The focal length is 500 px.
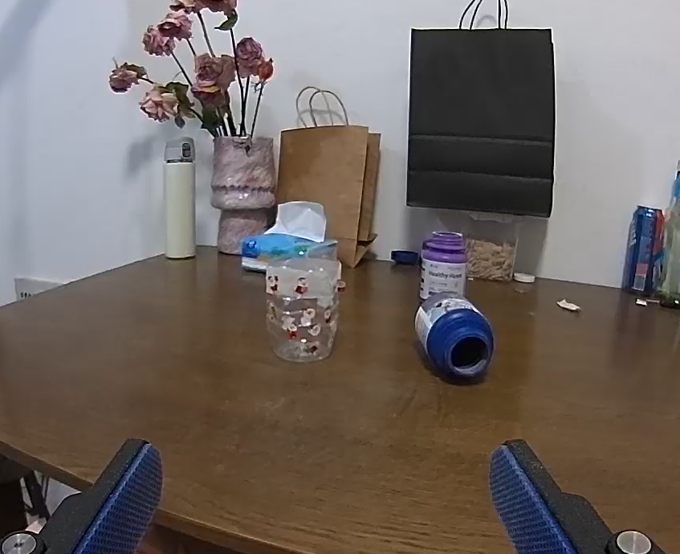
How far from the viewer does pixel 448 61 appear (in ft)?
2.542

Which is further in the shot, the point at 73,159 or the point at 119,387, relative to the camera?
the point at 73,159

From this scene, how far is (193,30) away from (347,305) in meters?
0.782

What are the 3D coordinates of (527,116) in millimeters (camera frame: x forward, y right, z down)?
(740, 307, -265)

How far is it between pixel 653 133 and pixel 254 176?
0.794m

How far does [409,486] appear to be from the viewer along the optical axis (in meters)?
0.277

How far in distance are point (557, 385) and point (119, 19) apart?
127.0 cm

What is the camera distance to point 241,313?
604 millimetres

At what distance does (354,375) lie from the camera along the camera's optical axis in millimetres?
437

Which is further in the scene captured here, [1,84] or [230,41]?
[1,84]

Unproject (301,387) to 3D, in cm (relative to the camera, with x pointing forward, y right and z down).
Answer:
(40.8, -3.2, 9.3)

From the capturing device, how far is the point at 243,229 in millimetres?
962

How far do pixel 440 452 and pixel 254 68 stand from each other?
0.735 m

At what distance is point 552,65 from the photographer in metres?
0.707

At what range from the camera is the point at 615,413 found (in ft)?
1.193

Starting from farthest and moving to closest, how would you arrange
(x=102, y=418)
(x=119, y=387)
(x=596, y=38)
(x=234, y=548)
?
(x=596, y=38)
(x=119, y=387)
(x=102, y=418)
(x=234, y=548)

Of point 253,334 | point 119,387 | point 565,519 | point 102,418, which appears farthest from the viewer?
point 253,334

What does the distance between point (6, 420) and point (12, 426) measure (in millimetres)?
15

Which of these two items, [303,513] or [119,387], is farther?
[119,387]

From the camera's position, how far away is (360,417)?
1.184 feet

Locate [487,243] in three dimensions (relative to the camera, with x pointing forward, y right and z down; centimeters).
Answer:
(83.8, 25.9, -6.1)

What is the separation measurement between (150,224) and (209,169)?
0.779 feet

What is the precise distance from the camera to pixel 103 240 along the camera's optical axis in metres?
1.206
